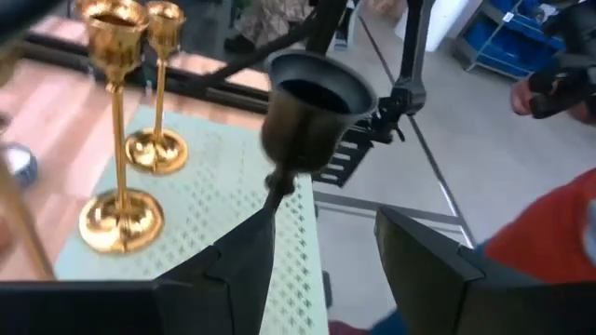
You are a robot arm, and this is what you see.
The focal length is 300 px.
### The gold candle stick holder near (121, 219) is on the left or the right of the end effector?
Left!

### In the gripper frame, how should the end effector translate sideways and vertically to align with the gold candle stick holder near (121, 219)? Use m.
Go 0.183 meters to the left and 0.087 meters down.

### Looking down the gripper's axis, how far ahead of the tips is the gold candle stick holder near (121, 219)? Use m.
Something like 0.157 meters.

